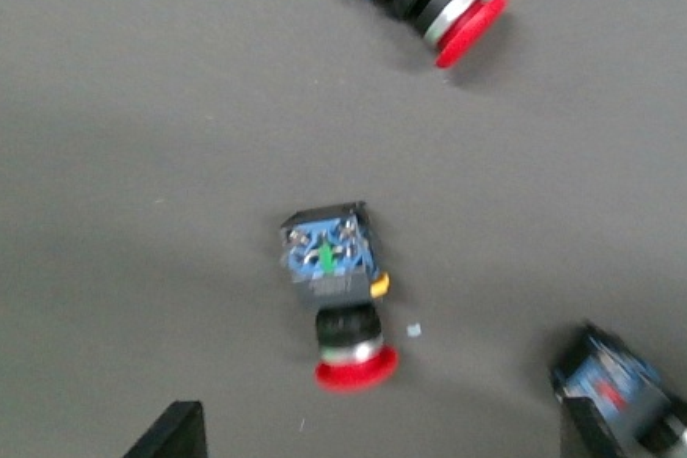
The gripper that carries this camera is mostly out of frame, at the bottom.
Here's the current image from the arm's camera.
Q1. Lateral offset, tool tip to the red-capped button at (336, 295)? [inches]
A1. 1.1 to the left

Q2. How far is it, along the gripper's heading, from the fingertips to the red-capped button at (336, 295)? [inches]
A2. 3.9

